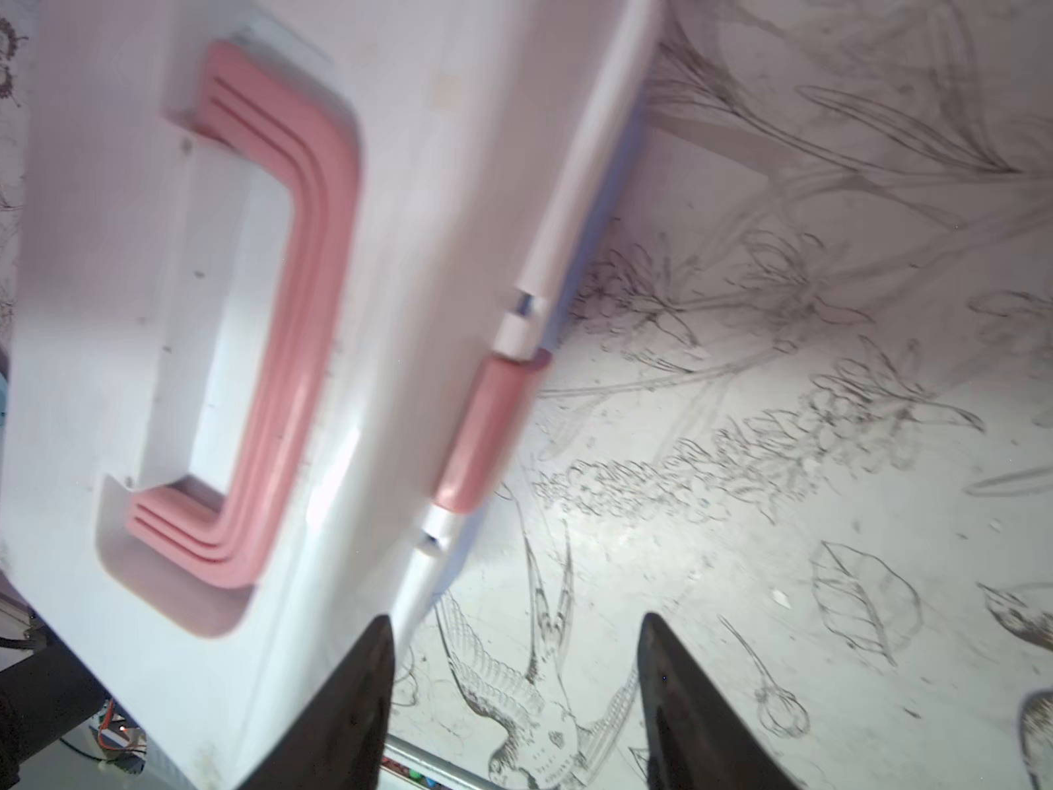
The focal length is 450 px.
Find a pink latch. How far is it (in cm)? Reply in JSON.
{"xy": [487, 433], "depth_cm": 13.1}
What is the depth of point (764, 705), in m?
0.196
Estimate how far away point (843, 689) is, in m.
0.184
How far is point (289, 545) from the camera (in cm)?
11.1
